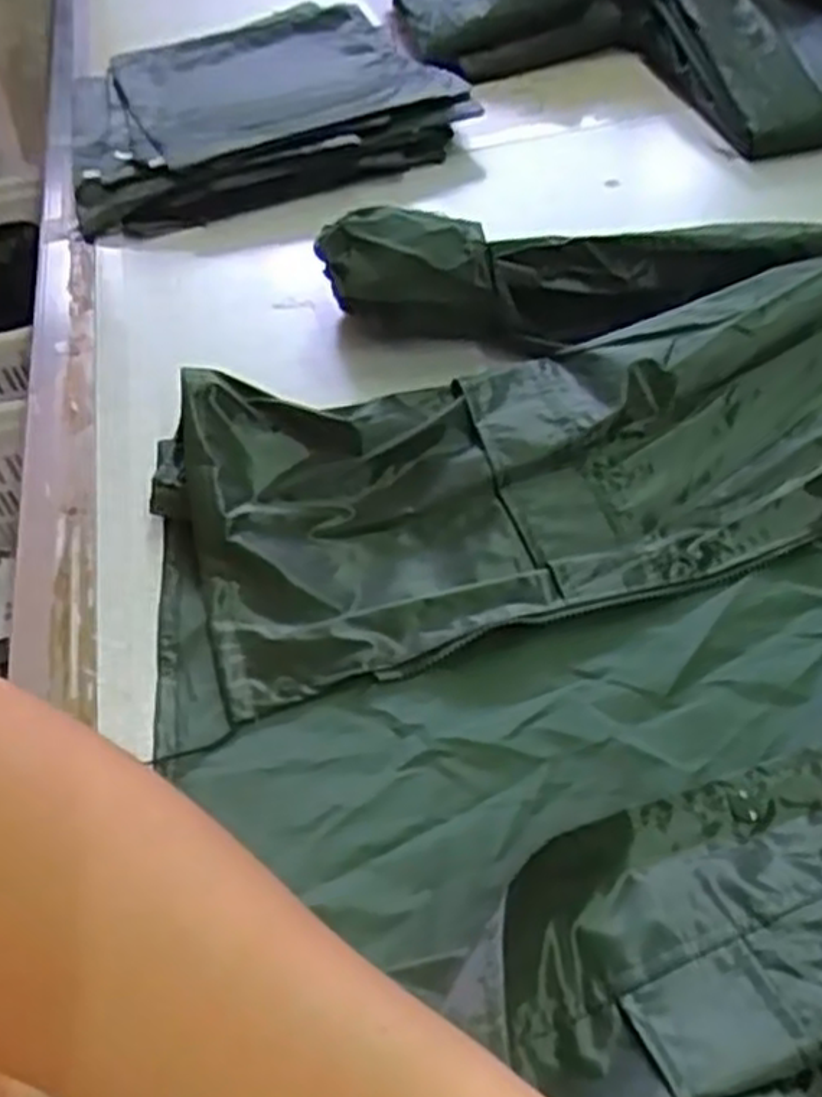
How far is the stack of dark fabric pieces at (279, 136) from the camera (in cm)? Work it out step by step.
Endpoints: (75, 190), (470, 87)
Physical size ≈ 41.6 cm
Size in pixels = √((470 − 75)² + (190 − 87)²) = 408 px
Focal length ≈ 960 px
Distance = focal length × physical size ÷ size in pixels = 960 × 41.6 ÷ 408 = 97.9 cm
